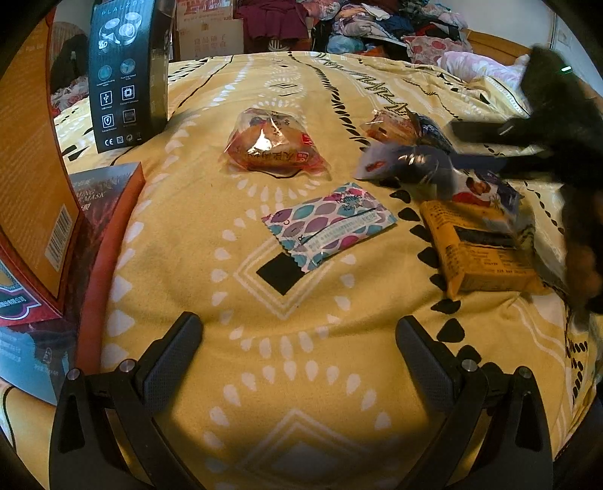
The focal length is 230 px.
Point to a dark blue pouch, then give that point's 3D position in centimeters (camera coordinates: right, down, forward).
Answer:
[410,162], at (8.3, -6.7, 15.1)

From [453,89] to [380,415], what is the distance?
89.1cm

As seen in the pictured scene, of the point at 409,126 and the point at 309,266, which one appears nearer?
the point at 309,266

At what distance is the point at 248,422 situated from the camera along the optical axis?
0.217 ft

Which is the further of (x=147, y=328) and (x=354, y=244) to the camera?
(x=354, y=244)

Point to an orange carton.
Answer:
(30, 169)

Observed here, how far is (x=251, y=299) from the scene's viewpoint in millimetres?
99

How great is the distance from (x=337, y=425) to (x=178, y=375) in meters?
0.063

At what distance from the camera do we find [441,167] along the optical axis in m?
0.144

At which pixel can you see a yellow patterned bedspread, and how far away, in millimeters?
(301,376), 80 millimeters

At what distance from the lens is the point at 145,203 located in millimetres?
128

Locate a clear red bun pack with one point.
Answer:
(273,144)

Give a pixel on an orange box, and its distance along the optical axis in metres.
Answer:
(482,248), 0.112 metres

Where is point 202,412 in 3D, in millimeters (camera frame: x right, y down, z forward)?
(-37, 61, 65)

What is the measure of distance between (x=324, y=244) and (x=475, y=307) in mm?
98

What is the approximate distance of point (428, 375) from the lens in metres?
0.068

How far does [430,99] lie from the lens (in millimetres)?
437

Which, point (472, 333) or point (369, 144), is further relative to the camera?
point (369, 144)

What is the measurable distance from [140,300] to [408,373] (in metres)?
0.127

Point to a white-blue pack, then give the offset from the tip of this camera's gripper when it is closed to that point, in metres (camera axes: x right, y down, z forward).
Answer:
(485,188), offset (0.155, -0.087, 0.011)

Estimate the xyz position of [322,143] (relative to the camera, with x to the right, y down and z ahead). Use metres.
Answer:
(0.020, -0.101, 0.200)

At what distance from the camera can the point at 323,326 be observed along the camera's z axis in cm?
9.5

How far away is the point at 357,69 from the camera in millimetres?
589
